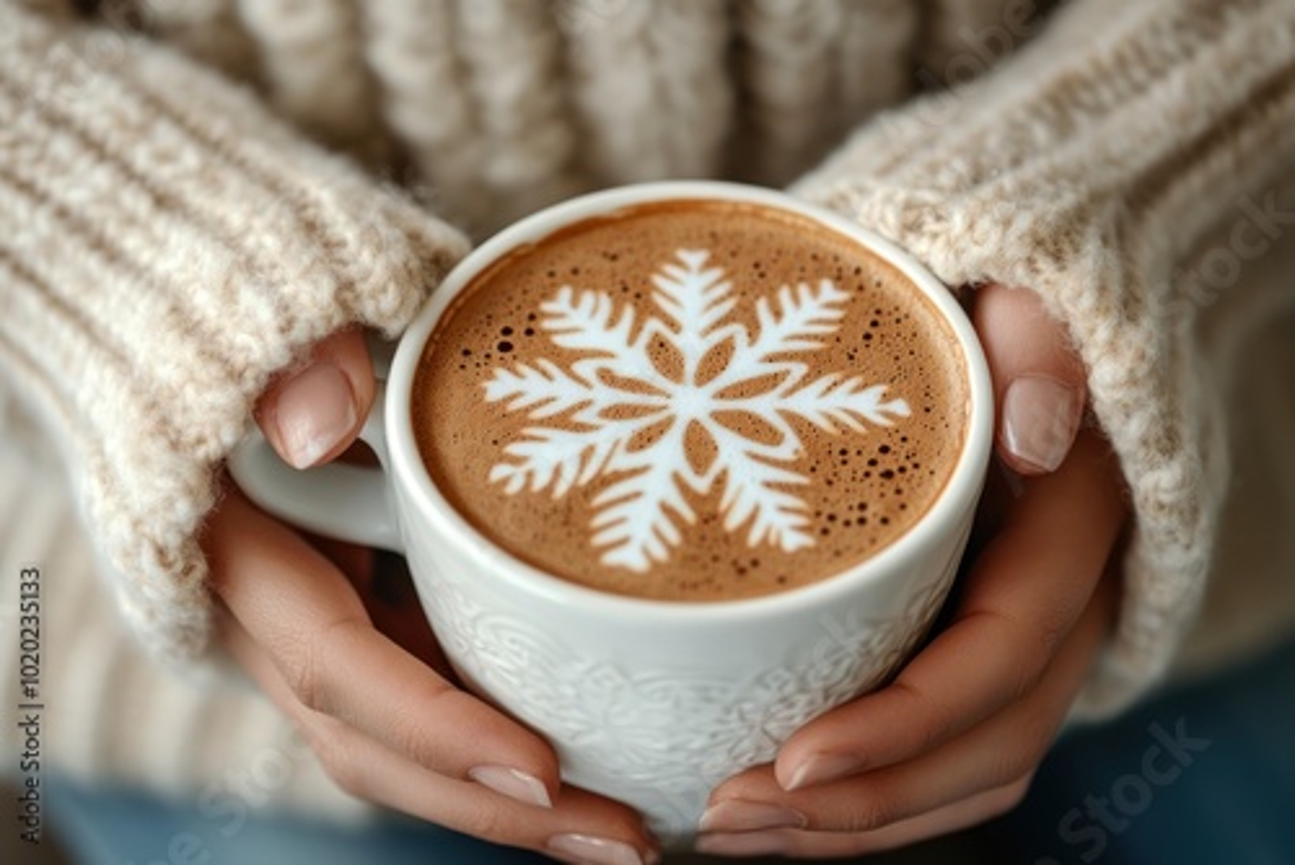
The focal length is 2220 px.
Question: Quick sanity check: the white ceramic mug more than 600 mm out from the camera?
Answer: No

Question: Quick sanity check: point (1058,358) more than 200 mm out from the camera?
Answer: Yes

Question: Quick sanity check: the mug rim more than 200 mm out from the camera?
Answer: Yes

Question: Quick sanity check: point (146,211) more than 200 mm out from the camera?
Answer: Yes

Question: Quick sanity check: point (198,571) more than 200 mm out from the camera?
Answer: Yes

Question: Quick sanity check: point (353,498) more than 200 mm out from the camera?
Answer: Yes

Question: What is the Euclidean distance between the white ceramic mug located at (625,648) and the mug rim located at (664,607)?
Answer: 9 mm

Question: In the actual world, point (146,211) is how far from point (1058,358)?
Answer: 168 mm

